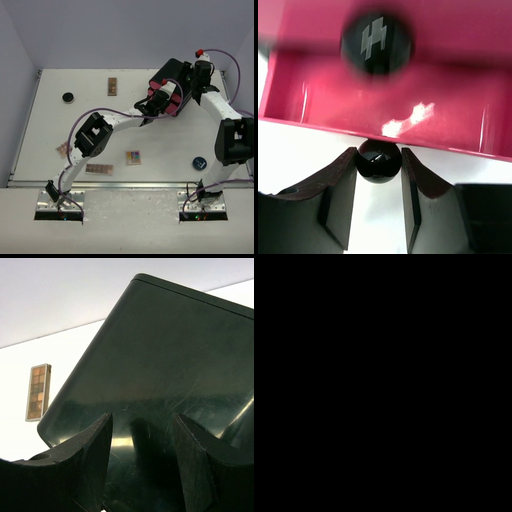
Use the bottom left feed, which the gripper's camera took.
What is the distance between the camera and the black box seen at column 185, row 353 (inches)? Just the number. 6.4
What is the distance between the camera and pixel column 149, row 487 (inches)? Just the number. 5.9
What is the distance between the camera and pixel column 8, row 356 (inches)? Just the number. 22.5
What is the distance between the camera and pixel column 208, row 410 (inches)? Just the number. 5.7
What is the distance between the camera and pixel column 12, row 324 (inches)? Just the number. 19.3
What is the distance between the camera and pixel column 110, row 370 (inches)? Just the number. 7.5
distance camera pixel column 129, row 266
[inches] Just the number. 12.9
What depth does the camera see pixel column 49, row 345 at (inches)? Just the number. 20.3
